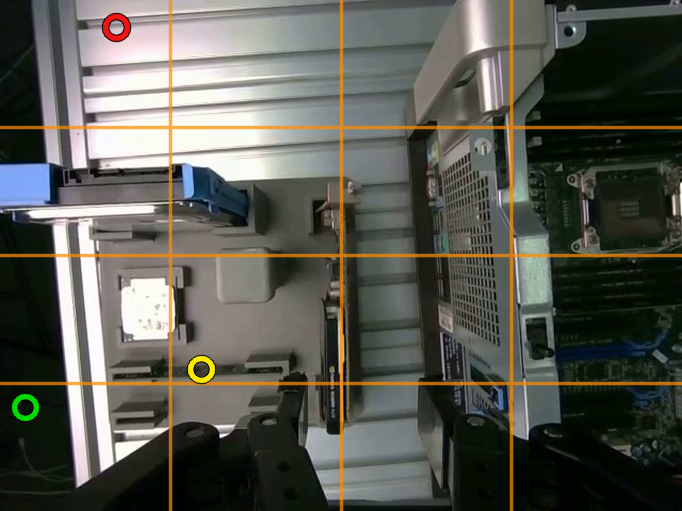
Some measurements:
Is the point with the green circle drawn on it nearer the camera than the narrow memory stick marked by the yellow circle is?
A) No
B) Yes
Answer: A) No
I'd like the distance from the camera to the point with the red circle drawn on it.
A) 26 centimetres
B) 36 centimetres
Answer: B) 36 centimetres
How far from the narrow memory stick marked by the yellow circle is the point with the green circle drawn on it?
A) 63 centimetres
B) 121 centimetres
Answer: B) 121 centimetres
